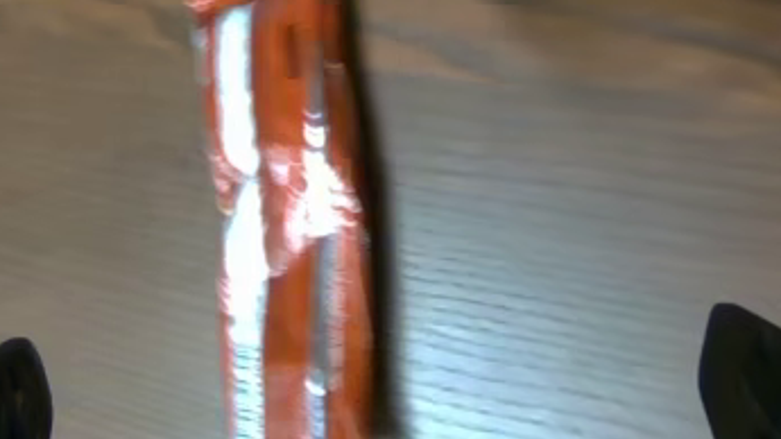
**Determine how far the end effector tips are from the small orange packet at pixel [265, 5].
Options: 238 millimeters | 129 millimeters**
129 millimeters

